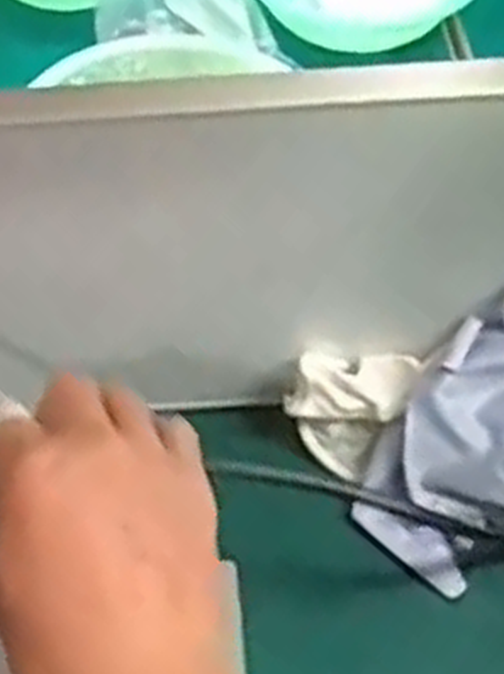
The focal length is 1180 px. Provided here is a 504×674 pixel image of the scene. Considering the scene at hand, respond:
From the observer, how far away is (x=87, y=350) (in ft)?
1.875

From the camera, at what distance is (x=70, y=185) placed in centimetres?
50.7

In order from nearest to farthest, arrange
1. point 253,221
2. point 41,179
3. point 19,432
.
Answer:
point 19,432, point 41,179, point 253,221

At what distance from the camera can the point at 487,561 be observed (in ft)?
1.901

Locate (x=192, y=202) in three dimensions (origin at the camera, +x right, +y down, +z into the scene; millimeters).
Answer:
(-27, -61, 539)

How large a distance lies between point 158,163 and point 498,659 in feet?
0.878

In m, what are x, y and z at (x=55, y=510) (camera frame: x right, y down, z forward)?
(-0.064, 0.056, 0.390)

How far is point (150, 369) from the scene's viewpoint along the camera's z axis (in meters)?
0.589

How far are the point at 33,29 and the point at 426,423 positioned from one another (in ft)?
1.240

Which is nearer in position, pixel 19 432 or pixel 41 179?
pixel 19 432

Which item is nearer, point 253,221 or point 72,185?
point 72,185

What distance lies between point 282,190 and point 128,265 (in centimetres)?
8.0

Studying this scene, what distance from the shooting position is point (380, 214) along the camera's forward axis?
566 mm

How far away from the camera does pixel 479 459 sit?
557mm

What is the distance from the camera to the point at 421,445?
0.565m

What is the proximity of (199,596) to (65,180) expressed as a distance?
19.3 cm

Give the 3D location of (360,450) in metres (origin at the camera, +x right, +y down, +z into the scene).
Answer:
(0.052, 0.054, 0.603)

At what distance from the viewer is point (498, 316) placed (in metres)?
0.561

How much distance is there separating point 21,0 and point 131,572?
48.6cm

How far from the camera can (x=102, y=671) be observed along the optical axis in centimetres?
37.6

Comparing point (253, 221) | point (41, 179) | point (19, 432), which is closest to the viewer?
point (19, 432)

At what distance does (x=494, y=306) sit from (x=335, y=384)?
8.2 cm

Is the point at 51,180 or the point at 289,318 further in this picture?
the point at 289,318
